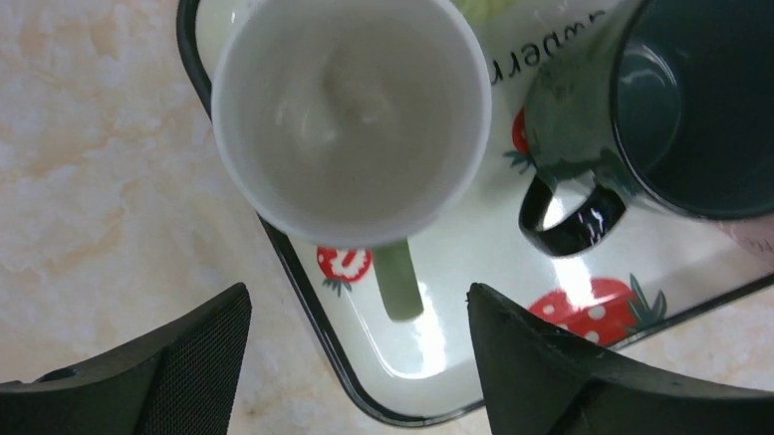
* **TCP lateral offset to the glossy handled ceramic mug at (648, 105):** Right: 14.8 centimeters.
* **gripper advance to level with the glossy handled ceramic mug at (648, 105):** 11.1 centimeters.
